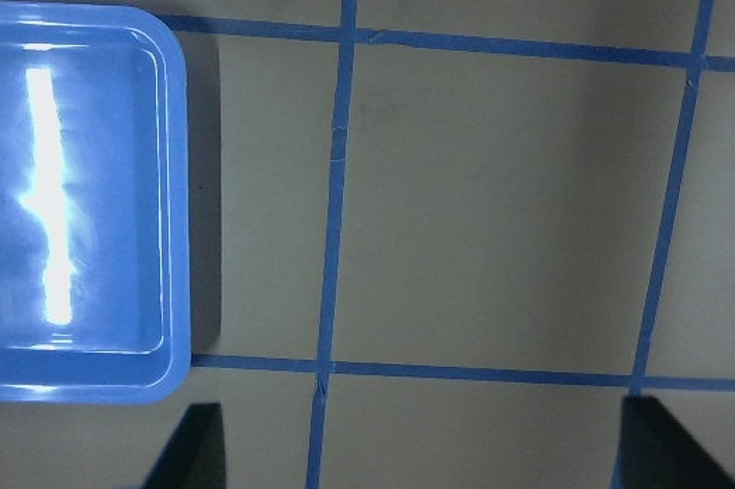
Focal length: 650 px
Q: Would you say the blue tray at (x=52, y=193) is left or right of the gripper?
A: left
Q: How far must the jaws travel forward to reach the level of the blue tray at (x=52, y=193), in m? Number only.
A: 0.286
